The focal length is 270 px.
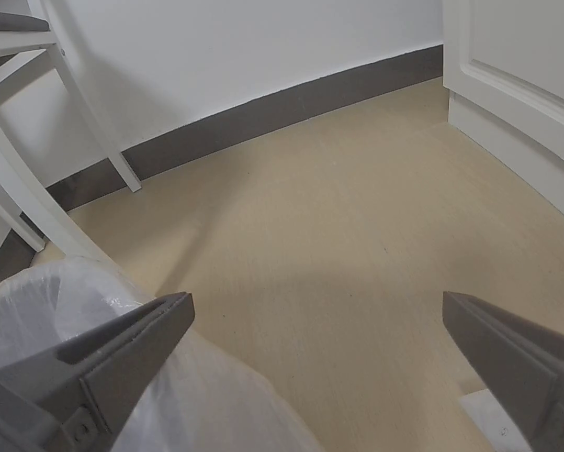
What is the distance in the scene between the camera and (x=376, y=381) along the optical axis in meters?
0.26

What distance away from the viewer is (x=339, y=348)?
30.0cm

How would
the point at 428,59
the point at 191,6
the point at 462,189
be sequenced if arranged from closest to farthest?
the point at 462,189, the point at 191,6, the point at 428,59

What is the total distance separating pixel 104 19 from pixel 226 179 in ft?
1.40

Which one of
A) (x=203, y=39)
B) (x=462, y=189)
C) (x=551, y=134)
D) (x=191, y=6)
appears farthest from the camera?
(x=203, y=39)

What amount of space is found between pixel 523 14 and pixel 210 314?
0.57 meters

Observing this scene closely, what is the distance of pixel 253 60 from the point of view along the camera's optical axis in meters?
0.51

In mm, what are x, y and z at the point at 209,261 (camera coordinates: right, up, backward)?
(-116, -58, -438)

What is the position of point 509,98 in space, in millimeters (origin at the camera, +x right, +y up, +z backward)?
(320, 165, -270)

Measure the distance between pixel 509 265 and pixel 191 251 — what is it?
0.47 m

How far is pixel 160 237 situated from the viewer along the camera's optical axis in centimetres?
50.7

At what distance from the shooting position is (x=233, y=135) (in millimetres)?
633

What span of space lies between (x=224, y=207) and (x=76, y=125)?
1.411ft

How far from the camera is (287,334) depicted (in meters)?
0.33

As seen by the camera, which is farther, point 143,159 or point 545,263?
point 143,159

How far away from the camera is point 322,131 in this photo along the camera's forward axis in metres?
0.58

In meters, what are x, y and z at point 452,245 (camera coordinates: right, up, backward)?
(0.224, -0.034, -0.323)

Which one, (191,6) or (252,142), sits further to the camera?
(252,142)

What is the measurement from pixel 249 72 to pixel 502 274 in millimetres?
591

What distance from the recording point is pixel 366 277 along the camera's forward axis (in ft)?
1.12

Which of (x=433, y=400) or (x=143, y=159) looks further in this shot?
(x=143, y=159)

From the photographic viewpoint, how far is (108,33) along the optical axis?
1.360 ft

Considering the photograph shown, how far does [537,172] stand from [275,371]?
1.467 ft
